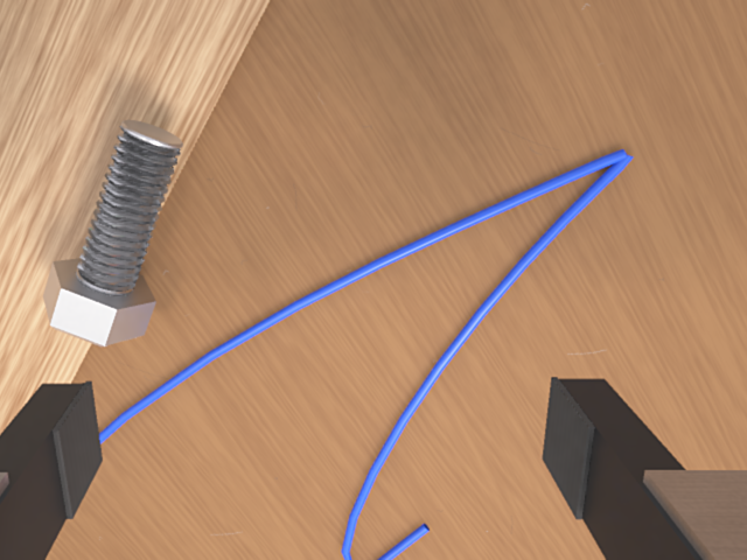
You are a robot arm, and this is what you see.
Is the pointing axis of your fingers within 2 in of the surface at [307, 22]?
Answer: nope
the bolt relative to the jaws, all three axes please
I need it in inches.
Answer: The move is 2.5 in to the left, 0.9 in up and 2.4 in forward.
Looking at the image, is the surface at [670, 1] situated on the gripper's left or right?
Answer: Right, that's it.
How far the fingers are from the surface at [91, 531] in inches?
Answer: 6.7 in from the fingertips.
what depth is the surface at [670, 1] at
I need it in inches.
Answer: Depth: 7.7 in.
